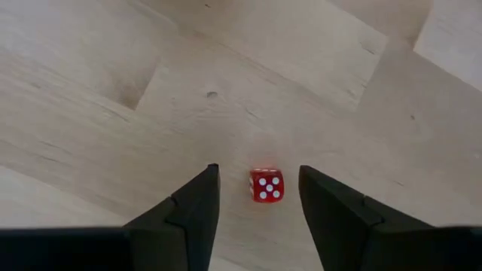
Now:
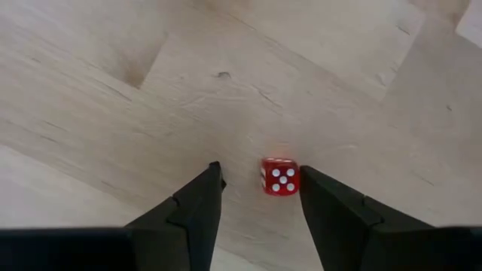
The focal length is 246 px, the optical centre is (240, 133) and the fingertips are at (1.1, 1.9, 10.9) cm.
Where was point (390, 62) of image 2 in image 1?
[359, 78]
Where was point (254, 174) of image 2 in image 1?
[243, 183]
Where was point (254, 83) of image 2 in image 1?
[240, 101]
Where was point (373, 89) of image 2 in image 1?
[345, 102]
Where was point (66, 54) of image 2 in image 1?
[68, 81]
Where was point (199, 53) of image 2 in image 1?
[189, 76]
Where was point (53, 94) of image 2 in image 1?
[55, 117]
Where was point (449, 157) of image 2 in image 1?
[418, 162]
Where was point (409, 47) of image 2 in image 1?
[375, 65]
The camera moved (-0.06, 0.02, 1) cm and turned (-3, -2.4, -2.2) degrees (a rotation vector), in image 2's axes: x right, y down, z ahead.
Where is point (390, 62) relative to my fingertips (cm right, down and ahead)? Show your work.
In image 1: (359, 78)
Lens distortion: small
With the camera's turn undone = (359, 78) rotated by (3, 2.4, 2.2) degrees = (376, 68)
Parallax in x = 376 - 390 = -14 px
Pixels from centre = 376 - 240 = 136 px
Depth = (focal length · move right - pixels from centre · move ahead) / parallax = (246 · (-0.06) - 136 · 1) / (-14) = (-14.76 - 136) / (-14) = -150.76 / (-14) = 10.8 cm
Right of the camera = (x - centre x) · depth / focal length = (390 - 240) · 10.8 / 246 = 6.6 cm
Down from the camera = (y - centre y) · depth / focal length = (62 - 133) · 10.8 / 246 = -3.1 cm
From the fingertips = (right, down, depth) - fingertips = (6.6, -3.1, 10.8) - (1.1, 1.9, 10.9) = (5.5, -5.0, -0.1) cm
If I closed now, would that point be between the fingertips? no
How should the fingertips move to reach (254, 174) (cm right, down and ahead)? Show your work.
In image 1: (243, 183)
Lens distortion: small
With the camera's turn undone = (243, 183) rotated by (3, 2.4, 2.2) degrees = (252, 170)
Parallax in y = 170 - 174 = -4 px, too small to triangulate
Depth by eye ≈ 10.6 cm
Right of the camera = (x - centre x) · depth / focal length = (254 - 240) · 10.6 / 246 = 0.6 cm
Down from the camera = (y - centre y) · depth / focal length = (174 - 133) · 10.6 / 246 = 1.8 cm
From the fingertips = (right, down, depth) - fingertips = (0.6, 1.8, 10.6) - (1.1, 1.9, 10.9) = (-0.5, -0.1, -0.3) cm
If I closed now, would that point be between the fingertips? yes
